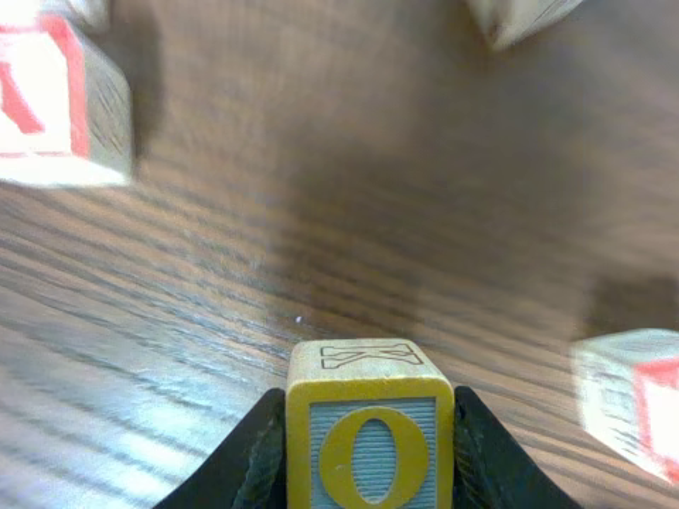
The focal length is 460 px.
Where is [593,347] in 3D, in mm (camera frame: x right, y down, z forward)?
(78, 28, 137)

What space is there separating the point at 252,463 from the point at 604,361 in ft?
0.350

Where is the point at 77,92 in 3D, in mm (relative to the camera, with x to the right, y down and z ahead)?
(-58, -36, 104)

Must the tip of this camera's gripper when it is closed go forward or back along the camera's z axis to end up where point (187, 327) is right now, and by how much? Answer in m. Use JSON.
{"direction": "forward", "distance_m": 0.040}

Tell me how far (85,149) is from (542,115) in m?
0.128

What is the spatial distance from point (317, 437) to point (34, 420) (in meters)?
0.100

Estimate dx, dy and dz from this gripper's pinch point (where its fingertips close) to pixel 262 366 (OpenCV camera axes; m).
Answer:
(-0.026, -0.001, 0.042)

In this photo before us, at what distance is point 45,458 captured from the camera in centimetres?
13.3

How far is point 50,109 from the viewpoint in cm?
10.3

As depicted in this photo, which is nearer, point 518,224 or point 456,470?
point 456,470

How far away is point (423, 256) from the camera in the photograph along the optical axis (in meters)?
0.139

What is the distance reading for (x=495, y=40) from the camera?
140 mm

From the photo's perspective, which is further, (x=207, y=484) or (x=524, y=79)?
(x=524, y=79)

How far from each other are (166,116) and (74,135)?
3.4cm

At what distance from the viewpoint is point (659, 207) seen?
0.144 m

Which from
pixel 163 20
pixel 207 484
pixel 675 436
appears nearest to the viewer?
pixel 207 484

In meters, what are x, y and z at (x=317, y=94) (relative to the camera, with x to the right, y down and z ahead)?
(-0.006, -0.048, 0.137)

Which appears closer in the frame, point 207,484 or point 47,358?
point 207,484

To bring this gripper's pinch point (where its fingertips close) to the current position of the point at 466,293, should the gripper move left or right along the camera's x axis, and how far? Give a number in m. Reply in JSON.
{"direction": "right", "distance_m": 0.036}

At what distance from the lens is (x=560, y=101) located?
0.464 ft

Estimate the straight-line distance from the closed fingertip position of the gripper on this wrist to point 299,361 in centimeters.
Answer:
1.7

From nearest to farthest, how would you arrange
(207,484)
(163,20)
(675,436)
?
(207,484) → (675,436) → (163,20)

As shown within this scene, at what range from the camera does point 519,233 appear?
141 mm

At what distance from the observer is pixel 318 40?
13.7 cm

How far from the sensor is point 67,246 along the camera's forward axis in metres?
0.133

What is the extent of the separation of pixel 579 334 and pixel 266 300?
0.099 meters

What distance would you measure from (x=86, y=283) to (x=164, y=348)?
29mm
